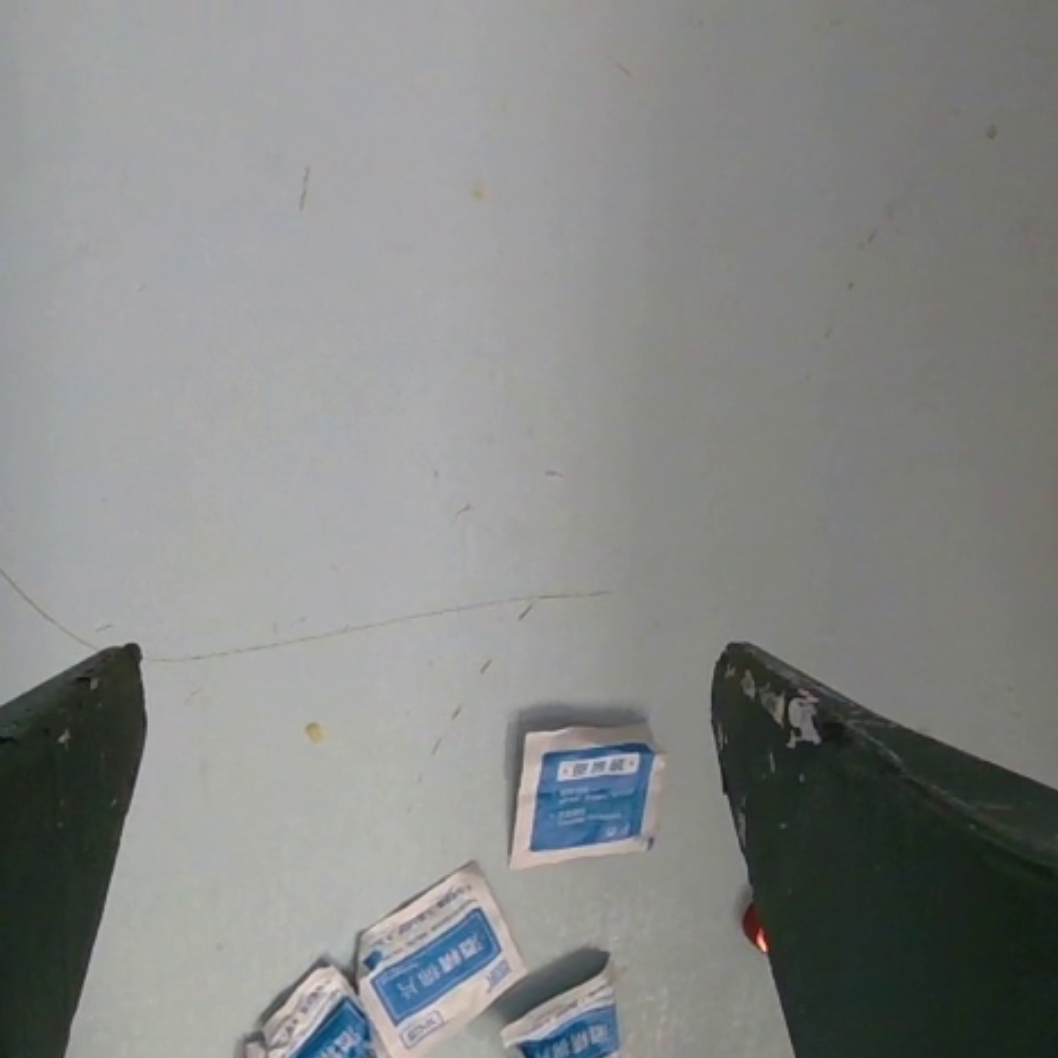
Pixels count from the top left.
need width of the packet @ (438, 957)
Report lengths in centimeters.
4.8 cm
distance from camera to the packet @ (438, 957), in centimeters?
29.4 cm
how far is it the white-and-blue pack @ (592, 769) to the packet @ (438, 957)
Report lengths in centimeters.
7.3 cm
